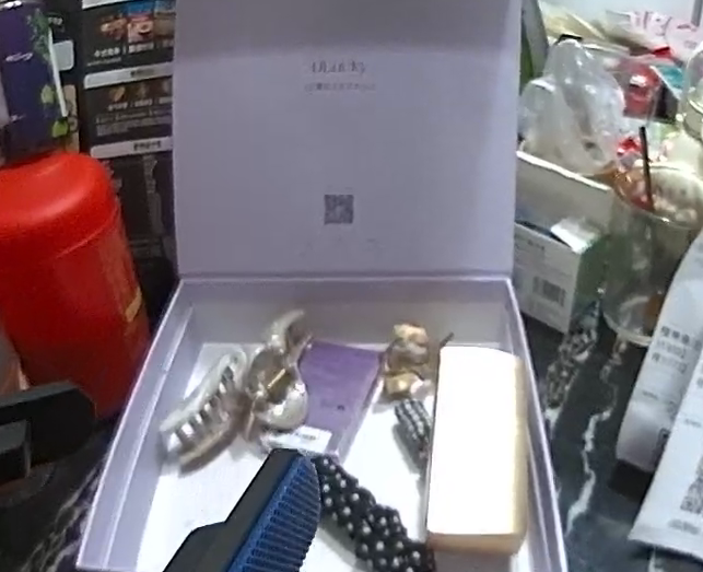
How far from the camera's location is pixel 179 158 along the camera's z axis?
1.404ft

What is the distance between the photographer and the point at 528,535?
1.059 feet

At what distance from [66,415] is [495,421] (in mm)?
220

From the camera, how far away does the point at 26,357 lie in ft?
1.25

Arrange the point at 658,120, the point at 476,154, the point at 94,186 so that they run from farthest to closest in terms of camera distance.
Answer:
the point at 658,120 → the point at 476,154 → the point at 94,186

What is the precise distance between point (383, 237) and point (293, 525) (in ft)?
1.07

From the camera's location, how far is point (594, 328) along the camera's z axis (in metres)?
0.47

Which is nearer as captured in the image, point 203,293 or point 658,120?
point 203,293

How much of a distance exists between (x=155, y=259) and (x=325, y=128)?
0.16 meters

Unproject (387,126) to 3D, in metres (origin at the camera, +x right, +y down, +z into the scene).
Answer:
(0.020, -0.098, 0.409)

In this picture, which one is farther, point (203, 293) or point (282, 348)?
point (203, 293)

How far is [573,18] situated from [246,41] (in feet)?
2.15

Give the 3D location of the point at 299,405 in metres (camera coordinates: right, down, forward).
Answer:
(-0.032, 0.069, 0.390)

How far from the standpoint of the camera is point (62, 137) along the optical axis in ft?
1.32

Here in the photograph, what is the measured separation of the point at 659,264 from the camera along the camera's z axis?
456 mm

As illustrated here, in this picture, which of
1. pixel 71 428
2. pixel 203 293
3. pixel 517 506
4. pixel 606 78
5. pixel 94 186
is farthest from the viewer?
pixel 606 78

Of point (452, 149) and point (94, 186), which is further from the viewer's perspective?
point (452, 149)

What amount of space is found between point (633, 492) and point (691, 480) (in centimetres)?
5.1

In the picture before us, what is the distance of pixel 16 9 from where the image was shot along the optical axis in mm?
368

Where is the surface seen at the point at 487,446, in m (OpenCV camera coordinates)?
(0.063, 0.077, 0.309)

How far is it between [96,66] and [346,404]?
279 millimetres

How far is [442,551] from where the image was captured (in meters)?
0.32

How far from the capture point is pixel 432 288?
434 millimetres
